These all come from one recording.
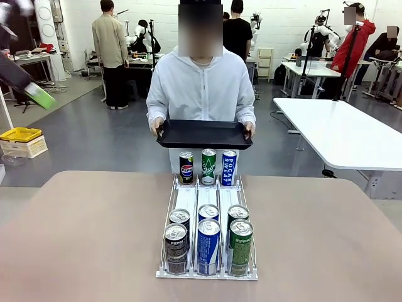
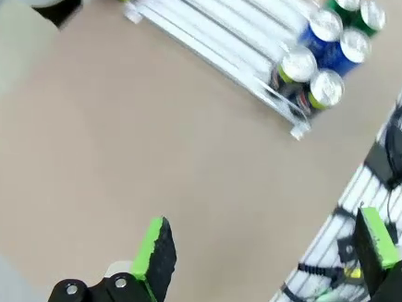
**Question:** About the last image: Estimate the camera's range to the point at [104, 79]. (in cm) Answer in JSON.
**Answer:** {"value_cm": 56.2}

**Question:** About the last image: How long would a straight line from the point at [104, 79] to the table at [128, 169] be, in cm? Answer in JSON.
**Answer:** {"value_cm": 16.2}

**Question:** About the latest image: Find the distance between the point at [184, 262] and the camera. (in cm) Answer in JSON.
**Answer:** {"value_cm": 52.8}

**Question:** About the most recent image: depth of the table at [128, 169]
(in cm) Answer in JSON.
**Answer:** {"value_cm": 54.4}

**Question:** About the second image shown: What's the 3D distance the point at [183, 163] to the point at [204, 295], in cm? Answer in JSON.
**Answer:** {"value_cm": 22.2}

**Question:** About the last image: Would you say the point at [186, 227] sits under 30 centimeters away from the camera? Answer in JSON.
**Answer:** {"value": false}

